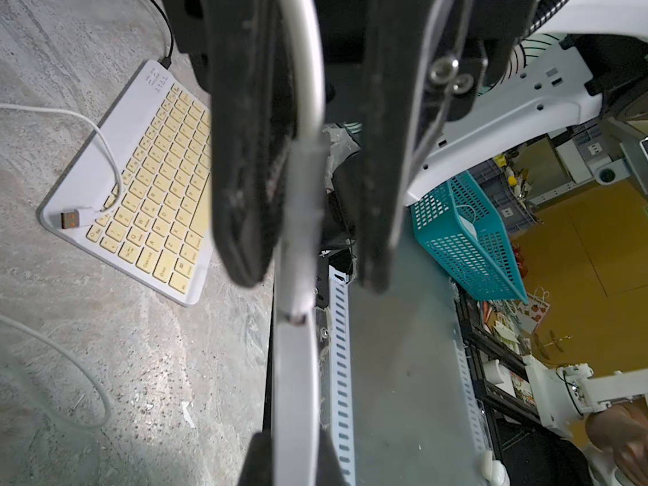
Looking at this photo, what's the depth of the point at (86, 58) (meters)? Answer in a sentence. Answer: The camera is separated from the point at (86, 58) by 0.364 m.
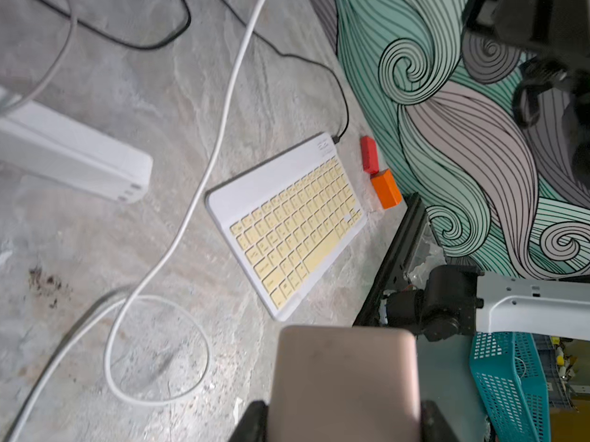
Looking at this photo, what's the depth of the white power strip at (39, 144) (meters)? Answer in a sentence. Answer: The camera is separated from the white power strip at (39, 144) by 0.213 m.
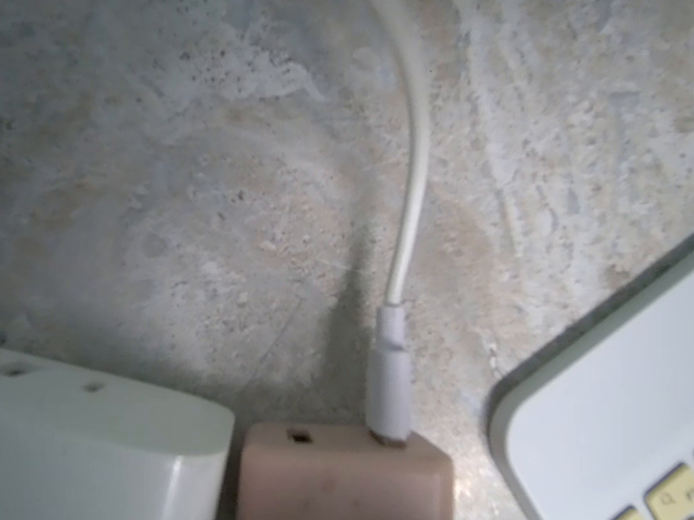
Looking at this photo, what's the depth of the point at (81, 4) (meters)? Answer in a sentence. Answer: The camera is separated from the point at (81, 4) by 0.099 m.
